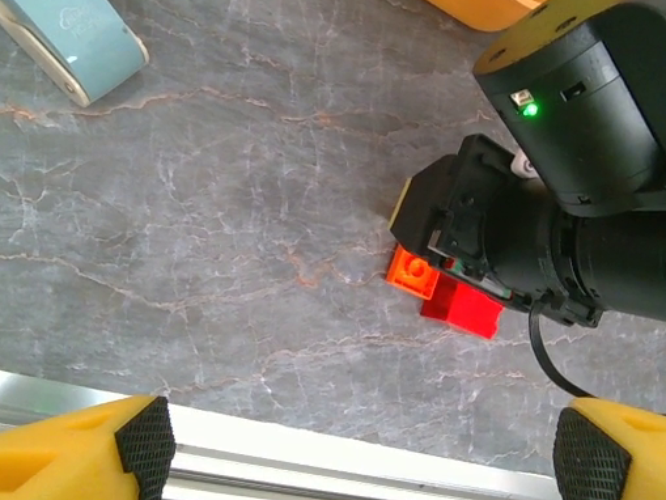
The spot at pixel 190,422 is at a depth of 11.5 inches.
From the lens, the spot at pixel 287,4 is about 12.3 inches away.
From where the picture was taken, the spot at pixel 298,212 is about 12.4 inches away.
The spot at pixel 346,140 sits 12.9 inches from the camera.
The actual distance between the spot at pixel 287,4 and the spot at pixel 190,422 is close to 9.9 inches.
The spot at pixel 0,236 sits 10.1 inches from the camera.
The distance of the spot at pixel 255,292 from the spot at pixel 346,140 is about 4.4 inches.
